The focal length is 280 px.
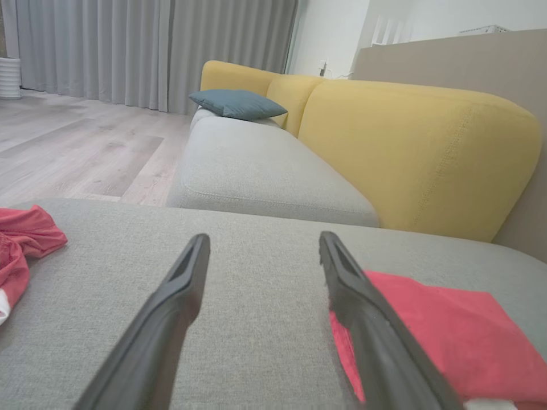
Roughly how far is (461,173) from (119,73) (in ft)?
12.309

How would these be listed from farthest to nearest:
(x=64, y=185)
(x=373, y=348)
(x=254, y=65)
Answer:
(x=254, y=65) → (x=64, y=185) → (x=373, y=348)

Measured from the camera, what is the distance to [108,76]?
325.4cm

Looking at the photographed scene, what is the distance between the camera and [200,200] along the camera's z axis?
0.639 metres

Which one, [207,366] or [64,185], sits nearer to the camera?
[207,366]

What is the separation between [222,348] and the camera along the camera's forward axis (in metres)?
0.234

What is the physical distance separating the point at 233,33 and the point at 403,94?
123.57 inches

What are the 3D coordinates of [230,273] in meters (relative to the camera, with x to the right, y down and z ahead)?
(-0.051, 0.081, 0.322)

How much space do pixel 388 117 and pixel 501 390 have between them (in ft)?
2.605

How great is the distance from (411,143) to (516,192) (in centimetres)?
29.8

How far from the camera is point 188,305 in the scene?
0.253ft

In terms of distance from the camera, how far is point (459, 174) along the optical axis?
0.677 meters

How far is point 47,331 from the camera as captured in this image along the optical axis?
21.3 centimetres

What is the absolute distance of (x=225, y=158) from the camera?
0.826 meters

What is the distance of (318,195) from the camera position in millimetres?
742

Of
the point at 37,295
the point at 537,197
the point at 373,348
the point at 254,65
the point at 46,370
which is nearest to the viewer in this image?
the point at 373,348

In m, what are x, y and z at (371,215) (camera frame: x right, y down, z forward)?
(0.268, 0.029, 0.776)

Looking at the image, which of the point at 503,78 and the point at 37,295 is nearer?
the point at 37,295

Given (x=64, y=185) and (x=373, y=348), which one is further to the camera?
(x=64, y=185)

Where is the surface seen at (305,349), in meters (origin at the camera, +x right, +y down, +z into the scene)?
(0.029, 0.133, 0.250)

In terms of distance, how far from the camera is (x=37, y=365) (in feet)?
0.618

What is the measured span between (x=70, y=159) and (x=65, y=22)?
8.504 feet

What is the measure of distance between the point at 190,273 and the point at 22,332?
0.236 m
